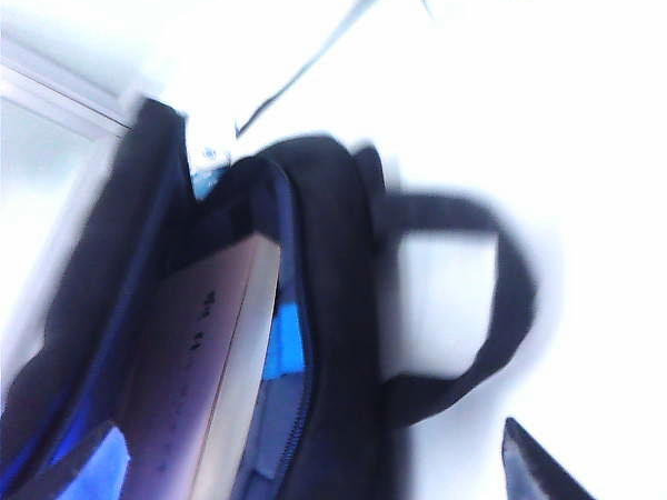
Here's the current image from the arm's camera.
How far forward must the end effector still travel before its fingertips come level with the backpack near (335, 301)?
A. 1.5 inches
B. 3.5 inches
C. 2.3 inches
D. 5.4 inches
D
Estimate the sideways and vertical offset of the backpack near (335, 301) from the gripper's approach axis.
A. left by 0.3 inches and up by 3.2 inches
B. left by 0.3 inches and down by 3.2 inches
B
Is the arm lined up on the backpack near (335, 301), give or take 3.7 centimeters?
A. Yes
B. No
B
